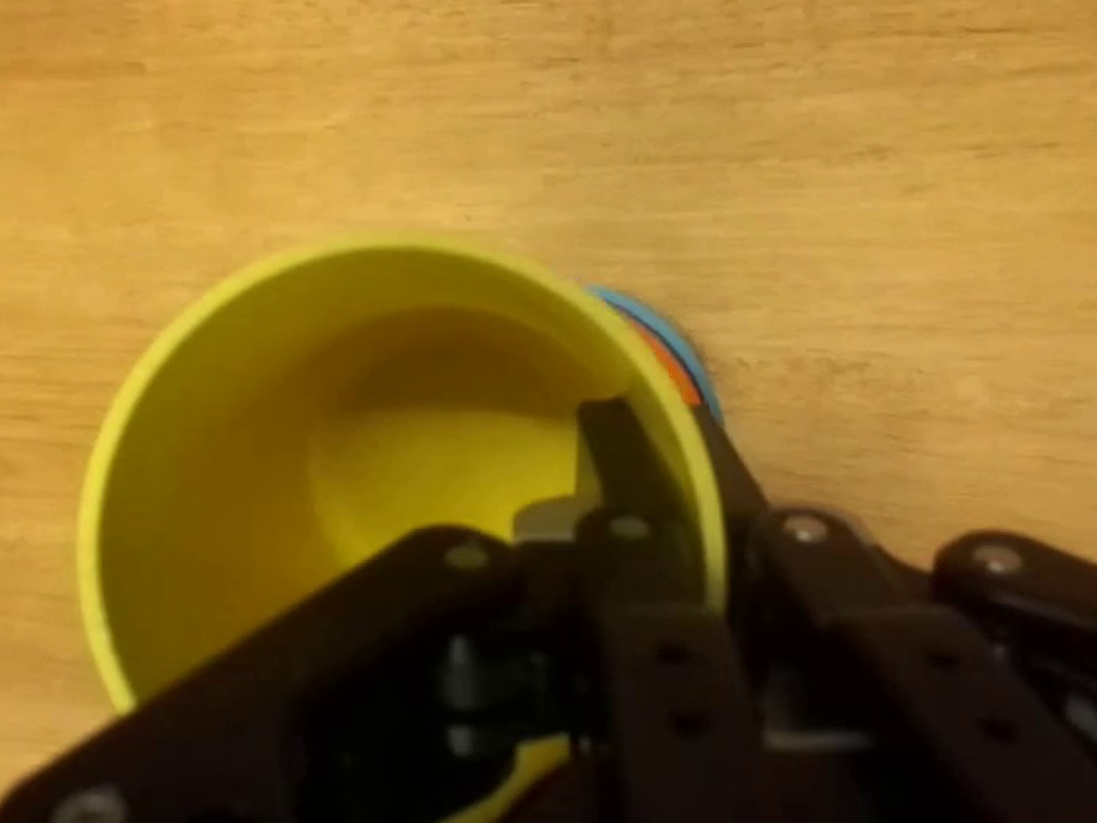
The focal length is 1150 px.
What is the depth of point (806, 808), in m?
0.089
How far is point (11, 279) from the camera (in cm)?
37.6
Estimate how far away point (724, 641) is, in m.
0.100
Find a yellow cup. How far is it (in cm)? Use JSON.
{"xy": [342, 413], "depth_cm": 21.4}
